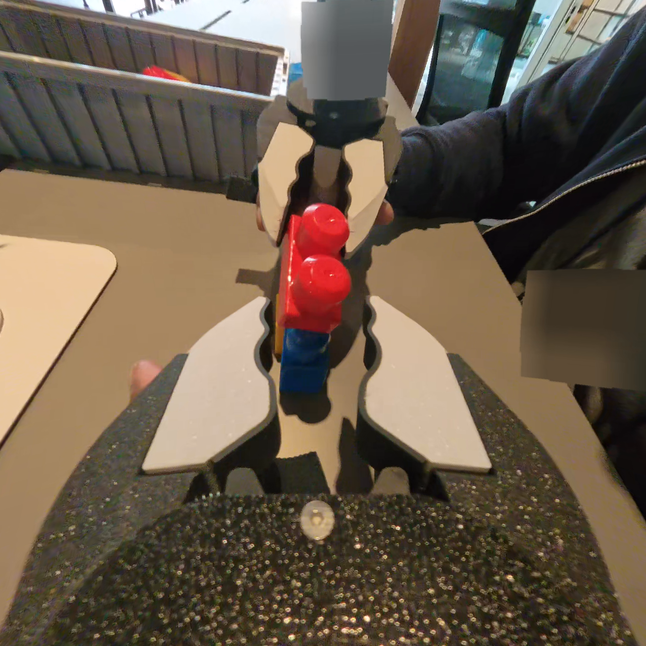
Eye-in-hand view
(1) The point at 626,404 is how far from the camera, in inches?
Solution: 9
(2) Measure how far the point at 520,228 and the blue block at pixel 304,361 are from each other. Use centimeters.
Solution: 33
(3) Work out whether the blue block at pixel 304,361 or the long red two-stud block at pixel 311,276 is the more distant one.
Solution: blue block
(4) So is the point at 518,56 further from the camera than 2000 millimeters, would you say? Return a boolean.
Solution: true
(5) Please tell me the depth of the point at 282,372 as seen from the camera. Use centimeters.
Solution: 19
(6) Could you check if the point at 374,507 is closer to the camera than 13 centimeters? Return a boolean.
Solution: true
